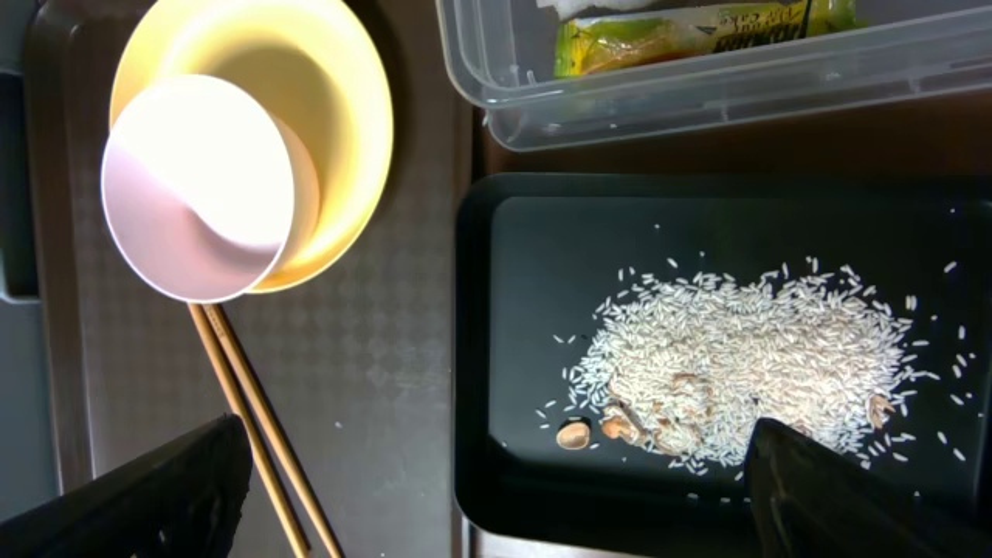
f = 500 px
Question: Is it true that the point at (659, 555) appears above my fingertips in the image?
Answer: no

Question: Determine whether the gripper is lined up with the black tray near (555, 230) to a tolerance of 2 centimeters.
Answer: no

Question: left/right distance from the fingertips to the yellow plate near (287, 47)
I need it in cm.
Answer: left 12 centimeters

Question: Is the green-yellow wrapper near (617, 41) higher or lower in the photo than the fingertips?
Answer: higher

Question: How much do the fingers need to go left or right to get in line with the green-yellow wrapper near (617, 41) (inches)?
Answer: right 2 inches

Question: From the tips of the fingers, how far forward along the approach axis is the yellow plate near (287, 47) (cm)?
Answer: 25 centimeters

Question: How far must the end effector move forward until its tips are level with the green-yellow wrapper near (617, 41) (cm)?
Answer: 19 centimeters

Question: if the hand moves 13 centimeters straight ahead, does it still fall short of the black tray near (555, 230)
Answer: yes

